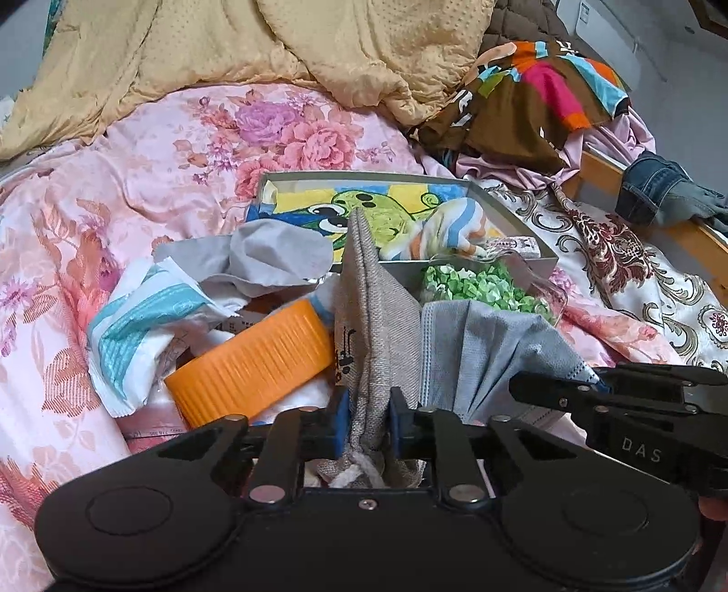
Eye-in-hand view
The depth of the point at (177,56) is 452 mm.
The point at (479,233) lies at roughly 329 mm from the camera.
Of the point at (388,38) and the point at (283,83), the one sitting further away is the point at (388,38).
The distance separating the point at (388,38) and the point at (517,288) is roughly 777 mm.
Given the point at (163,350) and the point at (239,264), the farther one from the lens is the point at (239,264).
